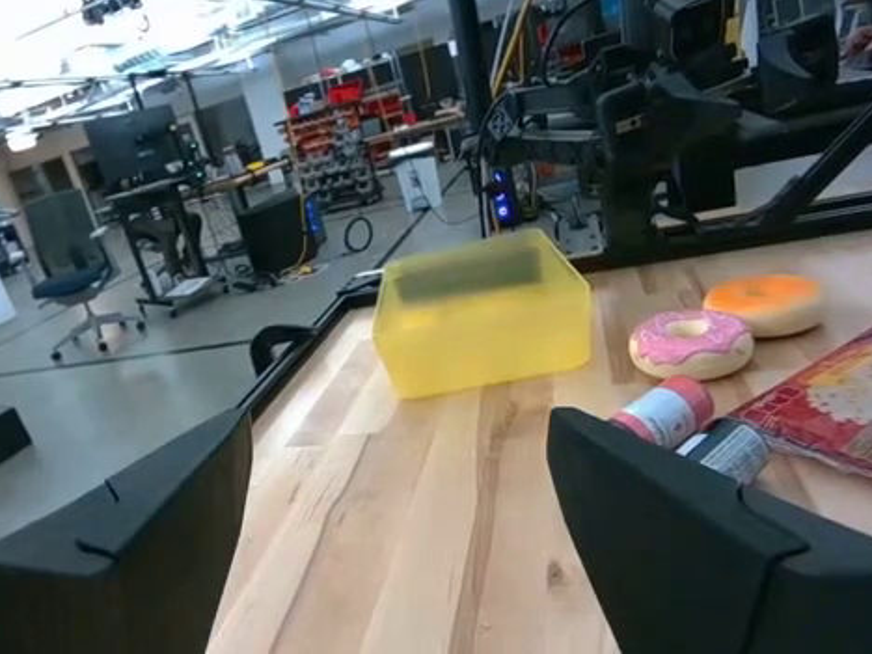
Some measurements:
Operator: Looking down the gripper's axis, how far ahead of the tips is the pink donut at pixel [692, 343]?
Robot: ~12.3 in.
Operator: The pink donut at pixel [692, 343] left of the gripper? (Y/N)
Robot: N.
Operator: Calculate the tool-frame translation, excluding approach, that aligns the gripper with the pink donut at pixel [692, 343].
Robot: Right 9.5 in and down 4.2 in.
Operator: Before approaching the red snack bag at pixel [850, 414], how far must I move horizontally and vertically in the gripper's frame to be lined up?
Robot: Right 10.7 in and down 4.2 in.
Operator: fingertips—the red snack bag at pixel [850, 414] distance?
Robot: ~13.9 in.
